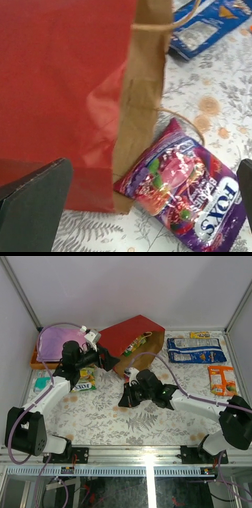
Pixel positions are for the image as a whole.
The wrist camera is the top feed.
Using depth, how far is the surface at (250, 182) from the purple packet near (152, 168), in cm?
Close to 24.5 cm.
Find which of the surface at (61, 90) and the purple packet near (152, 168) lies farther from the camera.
The purple packet near (152, 168) sits farther back.
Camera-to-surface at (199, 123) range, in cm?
It's roughly 44.6 cm from the lens.
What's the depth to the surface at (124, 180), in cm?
I'd estimate 36.5 cm.
